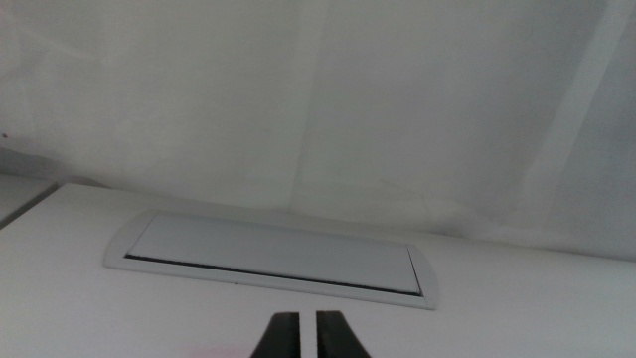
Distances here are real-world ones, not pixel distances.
<question>Tell me how far it is between the point at (355, 192) and the point at (198, 245).</question>
<answer>7.9 inches</answer>
<question>Which one's nearer, the panel at (273, 258) or the point at (355, 192)?</question>
<answer>the panel at (273, 258)</answer>
<question>Please tell me the depth of the point at (546, 154) as seen from the camera.</question>
<answer>21.0 inches</answer>
